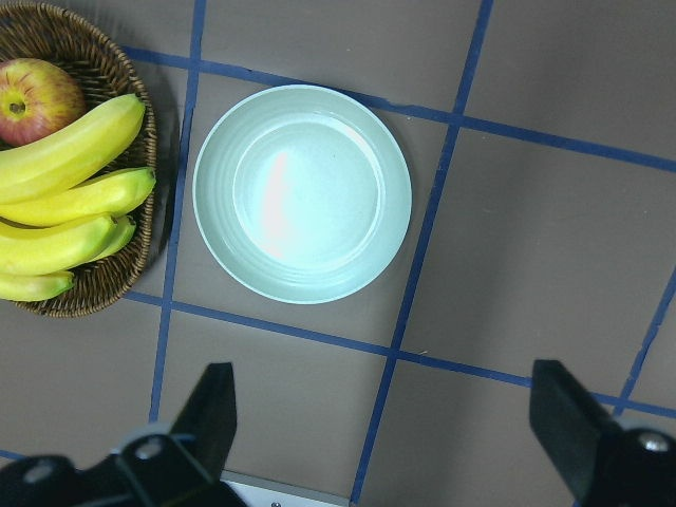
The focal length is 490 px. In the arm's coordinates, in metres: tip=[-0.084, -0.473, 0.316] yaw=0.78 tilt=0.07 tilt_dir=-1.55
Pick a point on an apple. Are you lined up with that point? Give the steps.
Apple: at (40, 95)
Where the gripper would land: (382, 209)
Offset right in the image ≈ -0.269 m
Offset up in the image ≈ 0.104 m
Image right, in the arm's axes = (cos(yaw), sin(yaw)) = (cos(0.78), sin(0.78)) = (0.711, 0.703)
Image up, in the arm's axes = (-sin(yaw), cos(yaw)) = (-0.703, 0.711)
Move = offset right × image right + offset up × image up = -0.269 × (0.711, 0.703) + 0.104 × (-0.703, 0.711) = (-0.264, -0.115) m
Target = tip + move = (-0.084, -0.473) + (-0.264, -0.115) = (-0.348, -0.588) m
Distance to move = √((-0.264)² + (-0.115)²) = 0.288 m
Lined up (within 0.02 m)? 0.288 ≥ 0.02, so no
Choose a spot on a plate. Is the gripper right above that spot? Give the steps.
Plate: at (301, 182)
Where the gripper would land: (382, 209)
Offset right in the image ≈ -0.074 m
Offset up in the image ≈ 0.026 m
Image right, in the arm's axes = (cos(yaw), sin(yaw)) = (cos(0.78), sin(0.78)) = (0.711, 0.703)
Image up, in the arm's axes = (-sin(yaw), cos(yaw)) = (-0.703, 0.711)
Move = offset right × image right + offset up × image up = -0.074 × (0.711, 0.703) + 0.026 × (-0.703, 0.711) = (-0.071, -0.034) m
Target = tip + move = (-0.084, -0.473) + (-0.071, -0.034) = (-0.155, -0.507) m
Distance to move = √((-0.071)² + (-0.034)²) = 0.079 m
Lined up (within 0.02 m)? 0.079 ≥ 0.02, so no
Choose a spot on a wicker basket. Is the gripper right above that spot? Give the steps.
Wicker basket: at (36, 31)
Where the gripper would land: (382, 209)
Offset right in the image ≈ -0.294 m
Offset up in the image ≈ 0.160 m
Image right, in the arm's axes = (cos(yaw), sin(yaw)) = (cos(0.78), sin(0.78)) = (0.711, 0.703)
Image up, in the arm's axes = (-sin(yaw), cos(yaw)) = (-0.703, 0.711)
Move = offset right × image right + offset up × image up = -0.294 × (0.711, 0.703) + 0.160 × (-0.703, 0.711) = (-0.322, -0.093) m
Target = tip + move = (-0.084, -0.473) + (-0.322, -0.093) = (-0.406, -0.566) m
Distance to move = √((-0.322)² + (-0.093)²) = 0.335 m
Lined up (within 0.02 m)? 0.335 ≥ 0.02, so no
